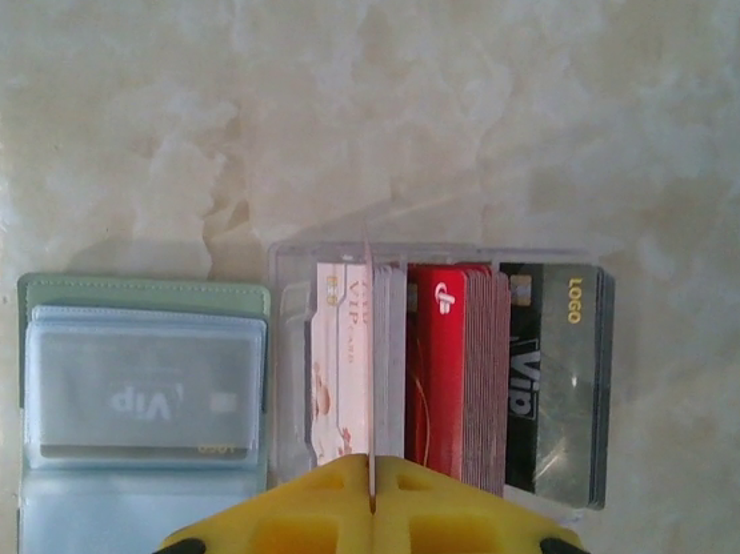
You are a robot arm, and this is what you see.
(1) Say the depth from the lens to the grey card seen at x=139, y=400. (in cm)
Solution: 21.8
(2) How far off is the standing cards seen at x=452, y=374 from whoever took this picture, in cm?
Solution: 18.4
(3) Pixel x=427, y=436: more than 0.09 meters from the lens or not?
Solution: Yes
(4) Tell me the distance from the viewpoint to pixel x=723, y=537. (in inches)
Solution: 10.8
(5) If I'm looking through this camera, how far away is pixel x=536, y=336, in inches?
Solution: 7.5
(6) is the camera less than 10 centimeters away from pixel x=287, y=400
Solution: No
